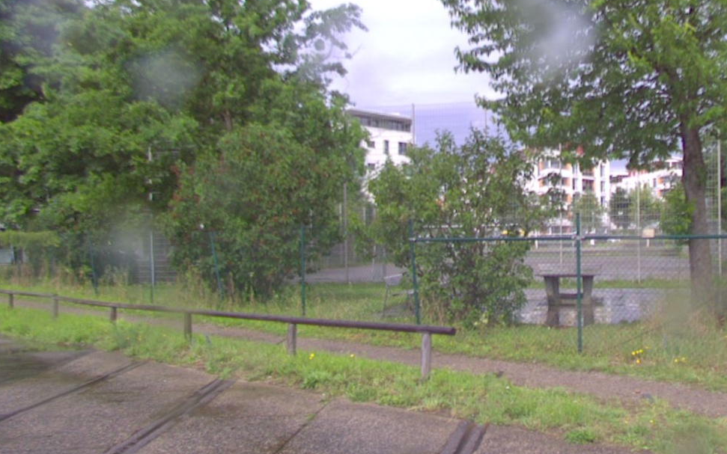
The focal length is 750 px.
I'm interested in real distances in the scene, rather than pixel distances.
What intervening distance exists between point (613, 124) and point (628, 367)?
553 centimetres

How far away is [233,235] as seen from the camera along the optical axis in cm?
1680

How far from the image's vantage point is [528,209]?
39.8ft

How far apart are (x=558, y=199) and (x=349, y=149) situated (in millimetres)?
10291

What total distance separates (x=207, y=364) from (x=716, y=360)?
6299 mm

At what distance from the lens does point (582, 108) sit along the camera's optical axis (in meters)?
12.8

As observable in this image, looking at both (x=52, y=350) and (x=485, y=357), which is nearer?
(x=485, y=357)

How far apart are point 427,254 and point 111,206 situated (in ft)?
47.2

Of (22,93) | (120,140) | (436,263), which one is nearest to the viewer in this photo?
(436,263)

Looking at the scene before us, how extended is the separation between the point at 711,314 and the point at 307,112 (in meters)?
13.4

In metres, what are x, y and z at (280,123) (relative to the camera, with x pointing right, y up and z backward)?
(-2.20, 2.77, -21.31)

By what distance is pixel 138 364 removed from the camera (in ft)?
34.9

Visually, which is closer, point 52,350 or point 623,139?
point 623,139

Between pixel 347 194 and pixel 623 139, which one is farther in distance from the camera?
pixel 347 194

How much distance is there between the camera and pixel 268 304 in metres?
17.7

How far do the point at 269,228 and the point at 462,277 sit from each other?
18.7ft

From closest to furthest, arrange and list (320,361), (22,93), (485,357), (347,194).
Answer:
(485,357), (320,361), (347,194), (22,93)

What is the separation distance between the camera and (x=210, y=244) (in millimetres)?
17206

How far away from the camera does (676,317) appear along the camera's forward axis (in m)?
11.0

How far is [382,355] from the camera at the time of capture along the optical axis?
10839 millimetres

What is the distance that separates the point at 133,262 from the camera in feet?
100

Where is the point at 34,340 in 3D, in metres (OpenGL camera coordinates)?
(-5.34, -1.85, -13.41)

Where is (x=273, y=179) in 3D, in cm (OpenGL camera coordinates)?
(-185, 100, -1656)
